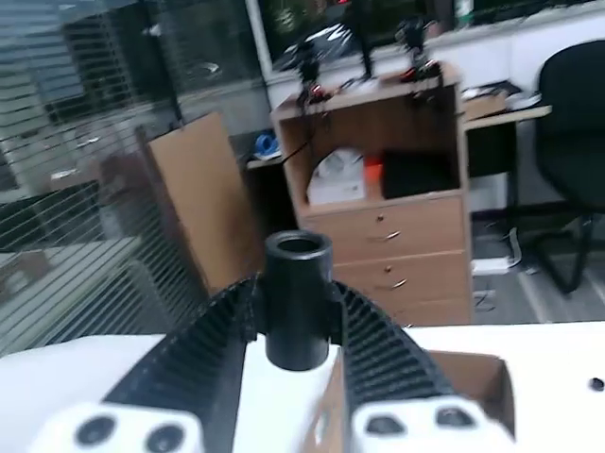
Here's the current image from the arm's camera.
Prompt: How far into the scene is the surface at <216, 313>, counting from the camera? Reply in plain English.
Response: From the lens, the surface at <216, 313> is about 0.11 metres away.

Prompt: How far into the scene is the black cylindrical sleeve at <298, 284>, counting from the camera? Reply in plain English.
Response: From the lens, the black cylindrical sleeve at <298, 284> is about 0.13 metres away.

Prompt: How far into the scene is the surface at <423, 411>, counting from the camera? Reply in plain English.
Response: From the lens, the surface at <423, 411> is about 0.08 metres away.

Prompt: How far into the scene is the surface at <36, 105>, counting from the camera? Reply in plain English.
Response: From the lens, the surface at <36, 105> is about 0.94 metres away.

